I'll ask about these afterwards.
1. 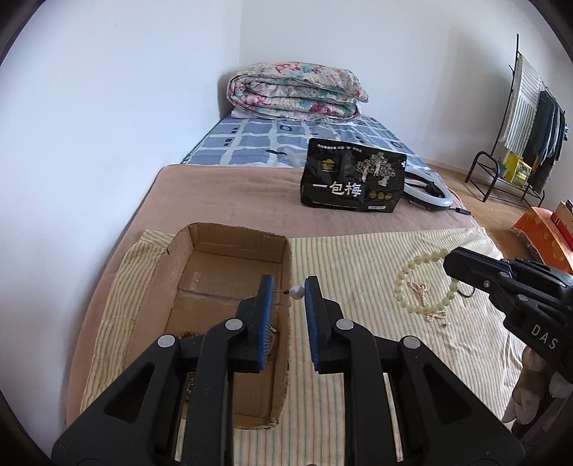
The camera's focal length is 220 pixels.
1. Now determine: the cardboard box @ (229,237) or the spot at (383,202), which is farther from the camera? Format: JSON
{"result": "spot at (383,202)"}
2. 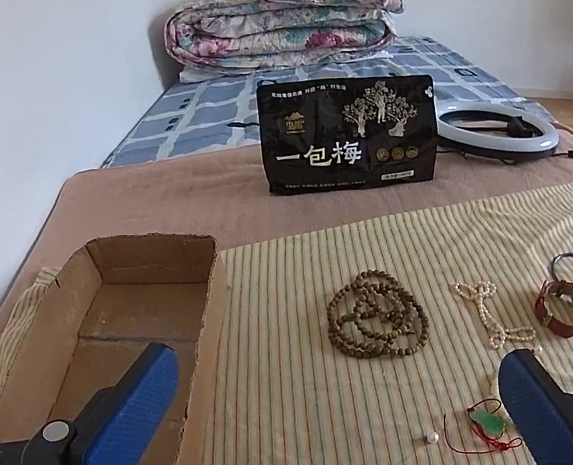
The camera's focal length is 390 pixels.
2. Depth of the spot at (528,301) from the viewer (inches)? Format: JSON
{"result_in": 13.1}
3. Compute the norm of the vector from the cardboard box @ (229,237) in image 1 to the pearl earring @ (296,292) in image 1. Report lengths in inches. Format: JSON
{"result_in": 9.2}
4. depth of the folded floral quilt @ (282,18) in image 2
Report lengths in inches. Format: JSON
{"result_in": 43.0}
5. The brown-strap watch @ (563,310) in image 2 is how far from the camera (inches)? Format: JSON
{"result_in": 12.4}
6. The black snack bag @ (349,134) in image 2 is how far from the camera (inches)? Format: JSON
{"result_in": 20.0}
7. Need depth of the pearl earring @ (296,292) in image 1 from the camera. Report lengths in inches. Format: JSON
{"result_in": 4.9}
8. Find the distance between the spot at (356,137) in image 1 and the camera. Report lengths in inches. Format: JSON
{"result_in": 38.2}
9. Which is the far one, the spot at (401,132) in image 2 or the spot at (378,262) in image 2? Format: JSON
{"result": "spot at (401,132) in image 2"}
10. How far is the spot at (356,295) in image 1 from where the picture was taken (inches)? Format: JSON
{"result_in": 13.0}
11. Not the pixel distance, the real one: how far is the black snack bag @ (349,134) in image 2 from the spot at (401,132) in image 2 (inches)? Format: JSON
{"result_in": 2.7}
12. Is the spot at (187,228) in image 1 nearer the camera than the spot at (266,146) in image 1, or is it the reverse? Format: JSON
{"result": "spot at (187,228) in image 1"}
